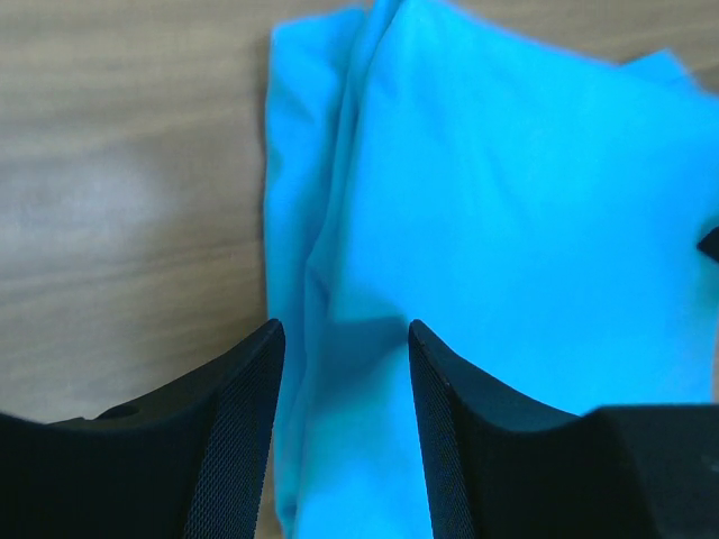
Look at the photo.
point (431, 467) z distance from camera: 10.0cm
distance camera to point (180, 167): 14.9cm
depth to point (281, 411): 16.5cm
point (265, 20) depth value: 14.8cm
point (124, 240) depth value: 14.8cm
